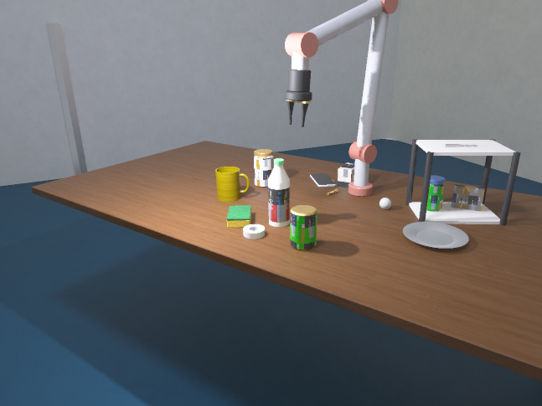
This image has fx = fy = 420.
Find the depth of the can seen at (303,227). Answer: about 1.14m
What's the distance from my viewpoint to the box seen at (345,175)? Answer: about 1.64m
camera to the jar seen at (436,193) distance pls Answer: about 1.36m
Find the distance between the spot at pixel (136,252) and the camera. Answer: about 2.79m
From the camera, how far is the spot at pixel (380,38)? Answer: about 1.40m
